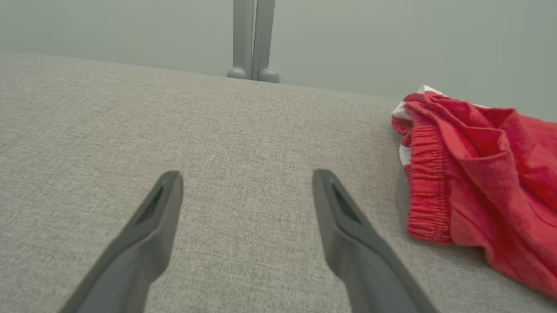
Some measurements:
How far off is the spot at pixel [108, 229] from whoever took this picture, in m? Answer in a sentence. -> The camera is separated from the spot at pixel [108, 229] by 0.161 meters.
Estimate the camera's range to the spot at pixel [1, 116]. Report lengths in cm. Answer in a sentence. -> The spot at pixel [1, 116] has a depth from the camera of 22.0 centimeters.
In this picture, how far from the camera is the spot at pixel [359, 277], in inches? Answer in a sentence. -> From the lens, the spot at pixel [359, 277] is about 3.1 inches away.
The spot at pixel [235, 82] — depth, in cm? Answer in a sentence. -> The spot at pixel [235, 82] is at a depth of 31.4 centimeters.
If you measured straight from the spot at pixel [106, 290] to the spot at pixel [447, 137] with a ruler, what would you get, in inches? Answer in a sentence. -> The spot at pixel [106, 290] and the spot at pixel [447, 137] sit about 6.4 inches from each other.
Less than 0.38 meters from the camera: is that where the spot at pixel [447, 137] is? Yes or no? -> Yes.
